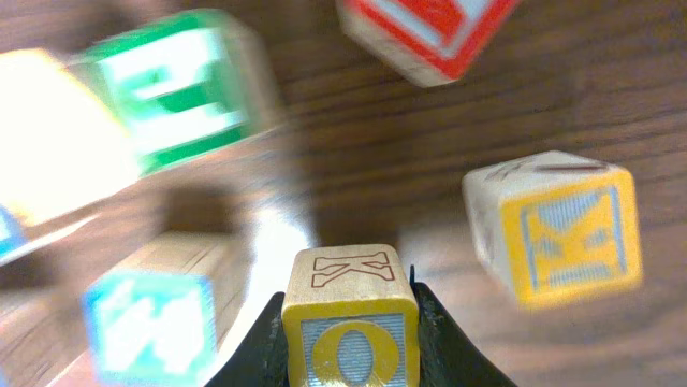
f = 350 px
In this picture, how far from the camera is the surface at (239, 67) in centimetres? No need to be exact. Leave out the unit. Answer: 8
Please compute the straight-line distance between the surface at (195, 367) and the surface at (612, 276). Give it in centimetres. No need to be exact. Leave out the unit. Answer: 11
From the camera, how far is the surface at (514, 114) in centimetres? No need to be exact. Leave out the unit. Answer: 11
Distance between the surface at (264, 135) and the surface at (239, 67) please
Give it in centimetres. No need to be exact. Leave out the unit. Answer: 3
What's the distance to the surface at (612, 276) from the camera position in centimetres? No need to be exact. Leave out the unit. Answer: 9
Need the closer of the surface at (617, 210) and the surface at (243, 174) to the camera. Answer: surface at (617, 210)
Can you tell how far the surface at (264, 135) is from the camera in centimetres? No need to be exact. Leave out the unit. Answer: 12
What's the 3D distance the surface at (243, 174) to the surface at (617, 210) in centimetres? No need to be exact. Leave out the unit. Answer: 11
